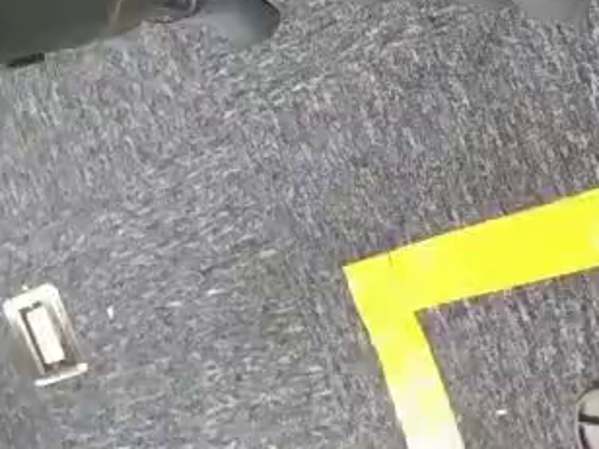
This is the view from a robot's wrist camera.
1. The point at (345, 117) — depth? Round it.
I'd say 30 inches.
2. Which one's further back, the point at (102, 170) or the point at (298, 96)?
The point at (102, 170) is farther.
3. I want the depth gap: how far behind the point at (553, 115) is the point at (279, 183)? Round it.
6 inches, approximately.
